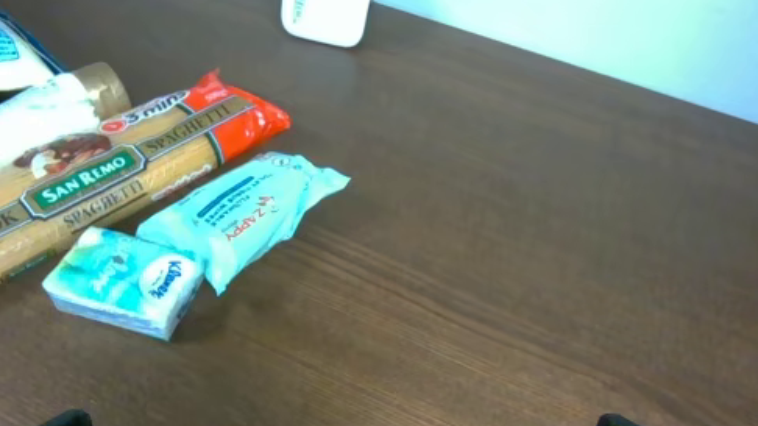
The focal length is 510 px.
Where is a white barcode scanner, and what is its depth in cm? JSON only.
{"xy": [317, 8], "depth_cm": 52.6}
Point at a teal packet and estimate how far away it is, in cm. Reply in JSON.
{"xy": [240, 214], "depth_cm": 32.5}
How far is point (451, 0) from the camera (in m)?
0.608
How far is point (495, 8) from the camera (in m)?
0.594
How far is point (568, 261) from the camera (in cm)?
38.6
